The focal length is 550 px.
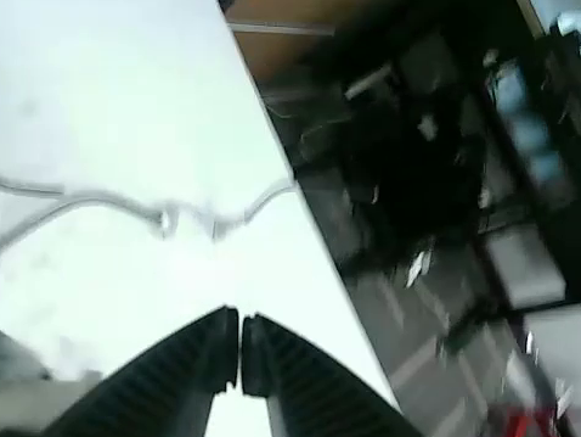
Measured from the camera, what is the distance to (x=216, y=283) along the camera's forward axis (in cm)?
43.8

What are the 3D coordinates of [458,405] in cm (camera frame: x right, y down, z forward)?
(52.1, 58.3, 175.4)

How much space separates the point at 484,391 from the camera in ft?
6.161

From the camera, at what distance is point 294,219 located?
531mm

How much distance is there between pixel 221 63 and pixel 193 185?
0.473ft

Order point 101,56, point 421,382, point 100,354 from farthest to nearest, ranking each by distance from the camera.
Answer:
point 421,382 > point 101,56 > point 100,354

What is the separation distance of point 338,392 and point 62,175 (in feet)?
1.072

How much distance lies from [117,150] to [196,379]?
13.32 inches

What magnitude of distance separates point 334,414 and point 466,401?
1.866 m

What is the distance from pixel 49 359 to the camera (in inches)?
12.82

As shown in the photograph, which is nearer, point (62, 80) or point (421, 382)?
point (62, 80)

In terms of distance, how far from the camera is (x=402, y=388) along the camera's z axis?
159.6cm

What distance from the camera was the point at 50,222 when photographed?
13.94 inches

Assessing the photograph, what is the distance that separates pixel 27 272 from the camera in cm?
33.3

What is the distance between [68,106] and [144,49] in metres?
0.100

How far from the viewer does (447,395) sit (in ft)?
5.684

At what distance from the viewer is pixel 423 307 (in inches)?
70.32

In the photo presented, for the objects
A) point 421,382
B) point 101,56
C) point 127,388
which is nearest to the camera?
point 127,388

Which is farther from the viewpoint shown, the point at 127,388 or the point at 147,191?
the point at 147,191

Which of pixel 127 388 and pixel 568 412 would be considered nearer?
pixel 127 388

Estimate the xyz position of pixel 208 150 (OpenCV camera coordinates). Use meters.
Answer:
(-0.072, -0.060, 0.480)

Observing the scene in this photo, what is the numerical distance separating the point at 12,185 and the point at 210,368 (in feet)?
0.942

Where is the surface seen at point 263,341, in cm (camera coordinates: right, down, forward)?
(-0.6, 2.5, 11.3)
